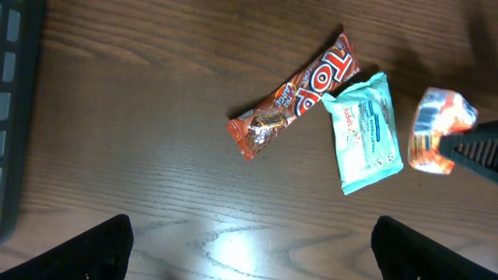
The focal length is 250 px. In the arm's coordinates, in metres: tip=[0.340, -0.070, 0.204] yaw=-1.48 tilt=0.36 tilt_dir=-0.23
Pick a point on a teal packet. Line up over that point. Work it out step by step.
Teal packet: at (360, 109)
Spot straight below the gripper: (229, 148)
Error right in the picture ≈ 0.143 m
Error up in the picture ≈ 0.048 m
Picture right, in the arm's axes = (cos(yaw), sin(yaw)) = (cos(-1.48), sin(-1.48)) = (0.091, -0.996)
Picture up, in the arm's axes = (-sin(yaw), cos(yaw)) = (0.996, 0.091)
Move = error right × picture right + error up × picture up = 0.143 × (0.091, -0.996) + 0.048 × (0.996, 0.091) = (0.061, -0.138) m
Target = tip + move = (0.340, -0.070) + (0.061, -0.138) = (0.401, -0.208) m
Distance to move = √(0.061² + (-0.138)²) = 0.151 m
Lined up already (within 0.02 m)? 0.151 ≥ 0.02, so no
